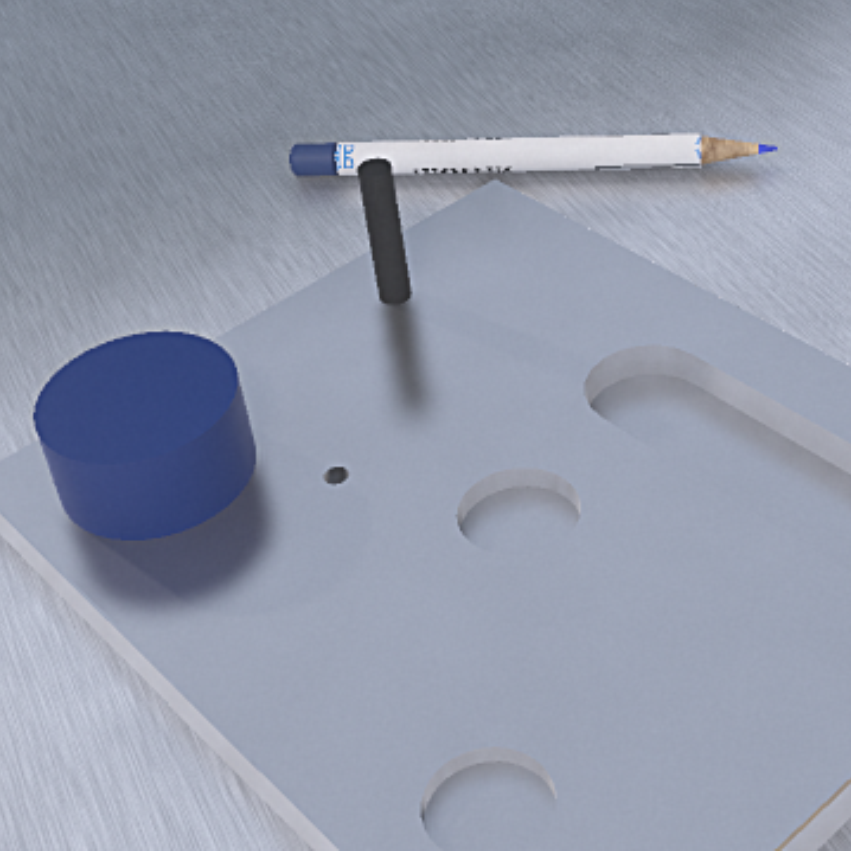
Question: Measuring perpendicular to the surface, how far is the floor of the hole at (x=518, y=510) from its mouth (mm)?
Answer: 5

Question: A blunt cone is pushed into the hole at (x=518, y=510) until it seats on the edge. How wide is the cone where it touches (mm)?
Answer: 25

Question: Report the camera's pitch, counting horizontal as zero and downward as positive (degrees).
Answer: 41

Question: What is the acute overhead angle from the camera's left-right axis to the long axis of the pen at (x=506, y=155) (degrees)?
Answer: 8

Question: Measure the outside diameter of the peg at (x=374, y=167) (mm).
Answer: 8

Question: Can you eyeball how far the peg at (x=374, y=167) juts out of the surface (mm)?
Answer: 36

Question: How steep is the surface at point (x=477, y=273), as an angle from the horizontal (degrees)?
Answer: 0

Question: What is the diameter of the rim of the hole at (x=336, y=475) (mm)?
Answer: 5

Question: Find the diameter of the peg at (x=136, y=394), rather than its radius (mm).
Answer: 42

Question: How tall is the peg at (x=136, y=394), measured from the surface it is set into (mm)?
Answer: 21

